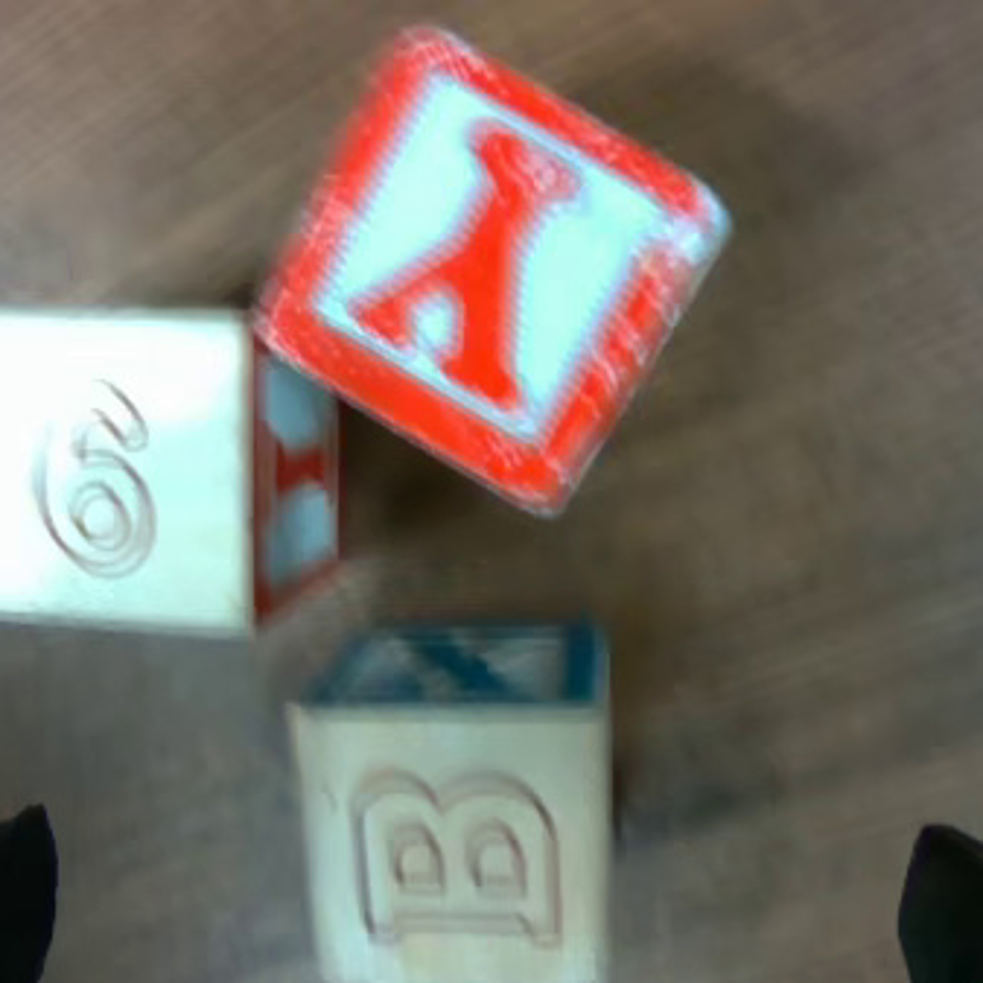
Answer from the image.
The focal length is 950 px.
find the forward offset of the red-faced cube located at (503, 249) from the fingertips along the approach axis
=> 10 mm
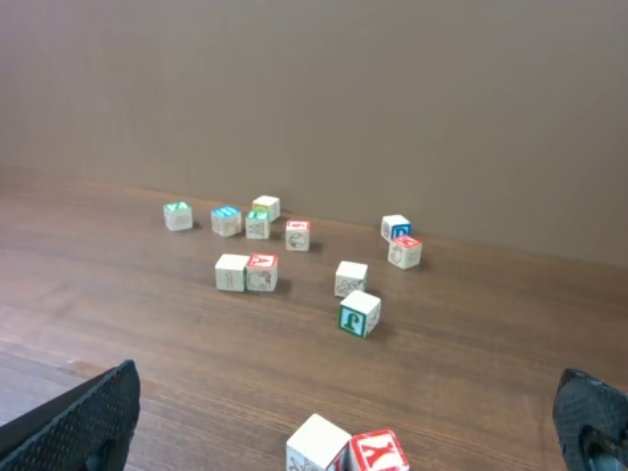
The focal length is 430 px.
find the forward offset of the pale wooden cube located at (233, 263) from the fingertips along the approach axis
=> 331 mm
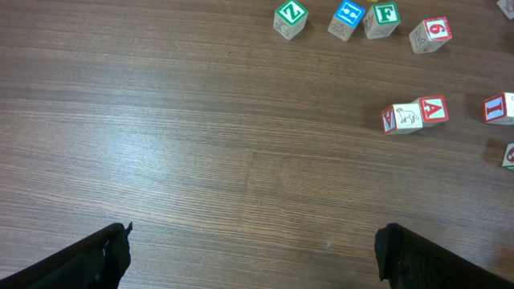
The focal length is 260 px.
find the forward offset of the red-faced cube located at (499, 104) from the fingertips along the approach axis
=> 220 mm
